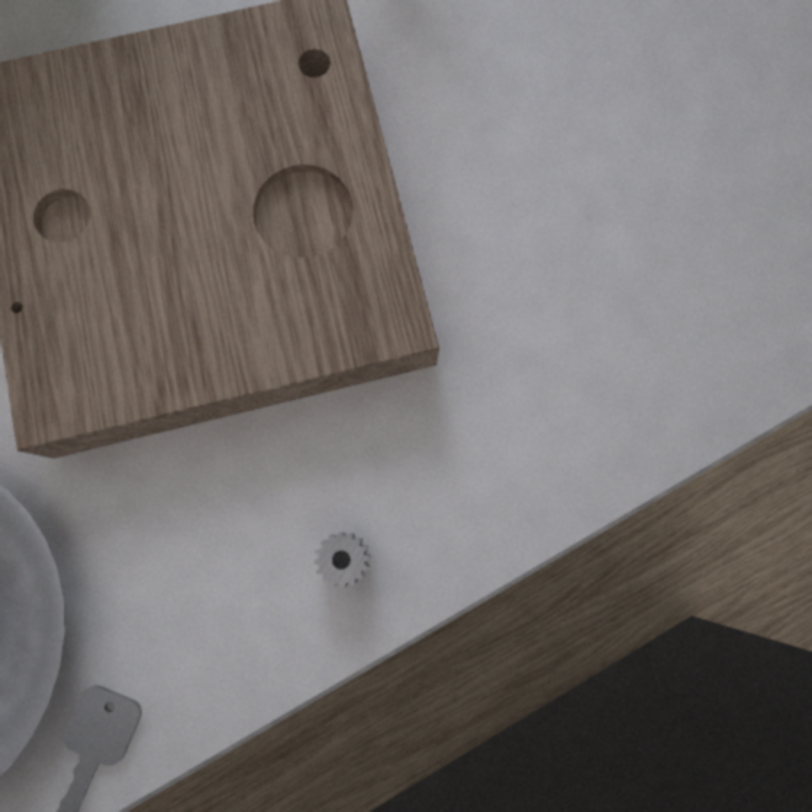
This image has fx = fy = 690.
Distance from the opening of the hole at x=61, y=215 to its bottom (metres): 0.006 m
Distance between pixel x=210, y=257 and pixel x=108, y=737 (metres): 0.189 m
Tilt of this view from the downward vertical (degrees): 10 deg
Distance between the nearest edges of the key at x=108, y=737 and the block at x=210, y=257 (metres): 0.092 m
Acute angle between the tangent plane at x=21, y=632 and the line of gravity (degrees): 69 deg
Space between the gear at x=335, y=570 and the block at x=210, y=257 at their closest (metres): 0.058 m
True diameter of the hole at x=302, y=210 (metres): 0.040 m
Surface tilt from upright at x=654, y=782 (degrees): 0 deg
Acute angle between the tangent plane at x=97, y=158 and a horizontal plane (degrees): 0 deg
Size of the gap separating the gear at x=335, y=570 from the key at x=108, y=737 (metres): 0.086 m
